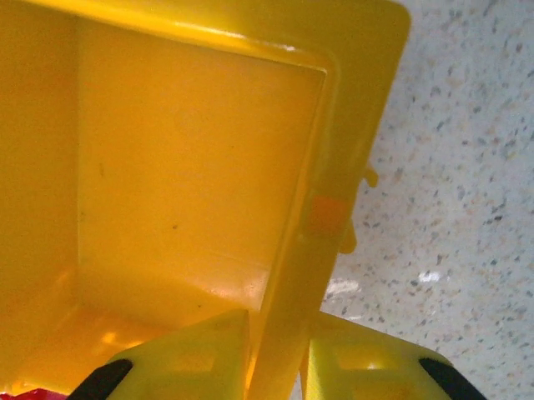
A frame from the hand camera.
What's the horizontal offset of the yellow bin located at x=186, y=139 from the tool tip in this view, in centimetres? left: 3.2
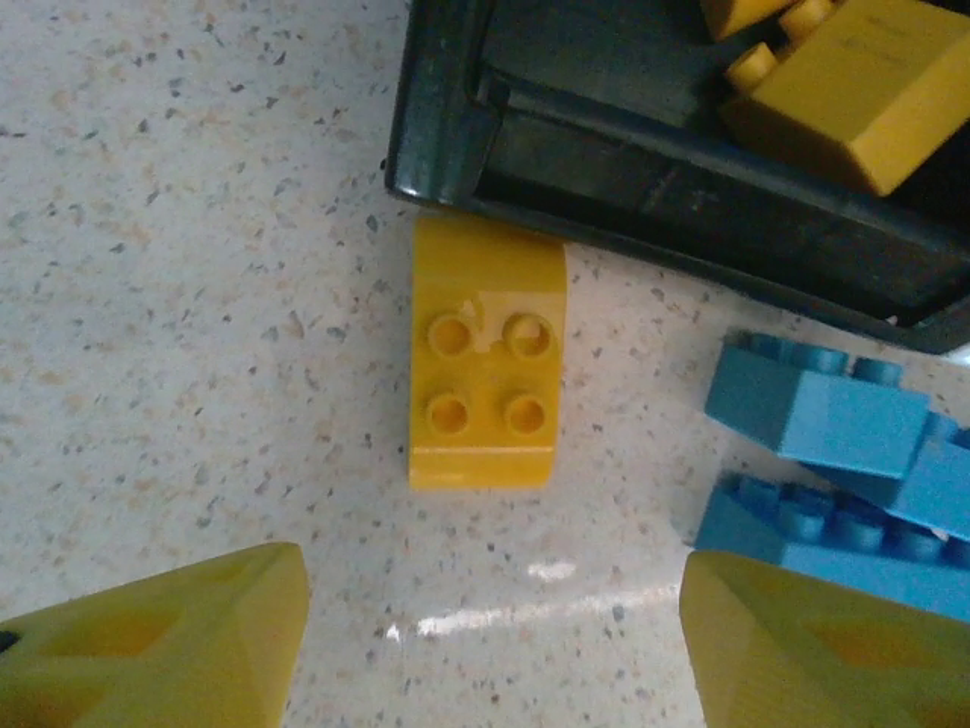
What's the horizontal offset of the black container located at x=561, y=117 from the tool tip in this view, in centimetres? right: 1.0
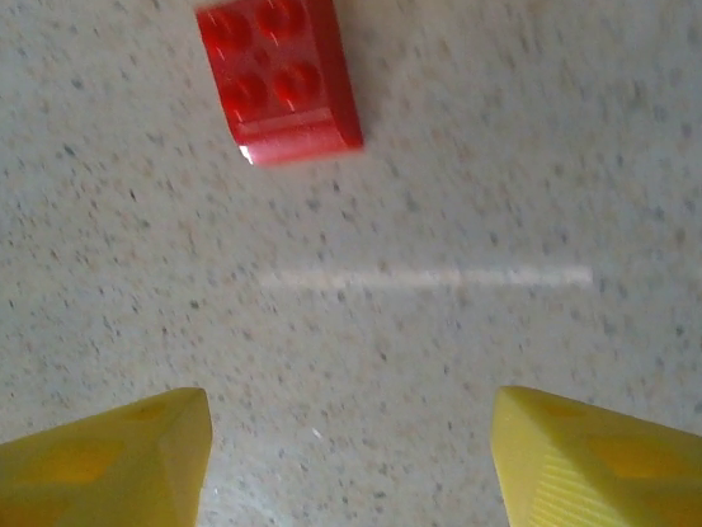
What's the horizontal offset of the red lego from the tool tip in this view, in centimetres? left: 1.9
